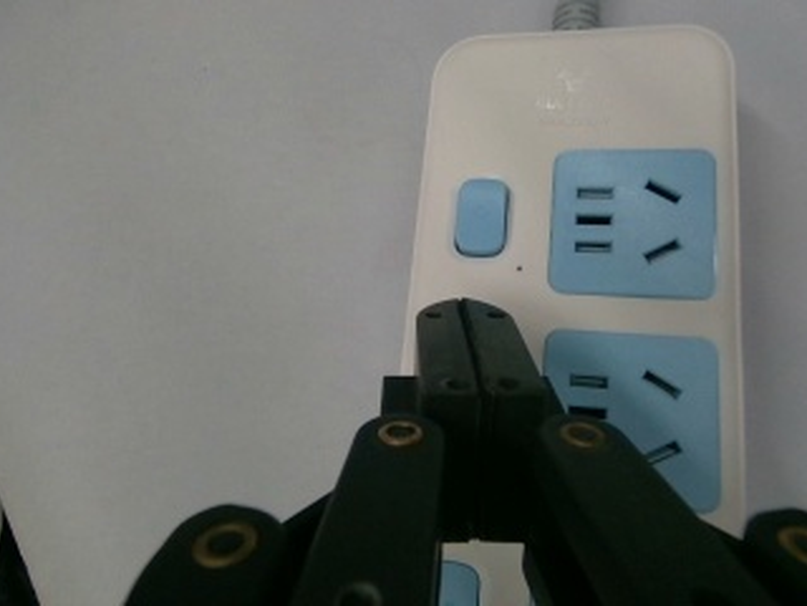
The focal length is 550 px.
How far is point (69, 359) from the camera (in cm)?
17.8
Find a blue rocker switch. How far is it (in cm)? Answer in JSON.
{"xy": [482, 218], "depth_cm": 12.6}
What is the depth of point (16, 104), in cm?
21.0
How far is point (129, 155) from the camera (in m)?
0.19
